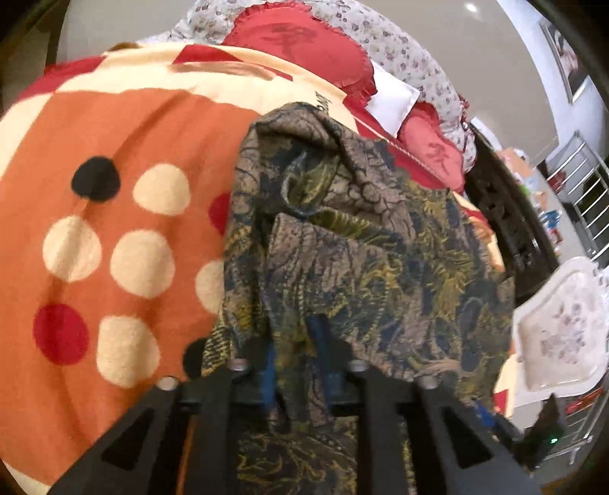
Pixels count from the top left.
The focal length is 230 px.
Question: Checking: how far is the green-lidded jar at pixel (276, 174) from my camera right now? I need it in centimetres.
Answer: Not found

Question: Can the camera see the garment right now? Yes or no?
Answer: Yes

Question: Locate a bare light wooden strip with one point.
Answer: Not in view

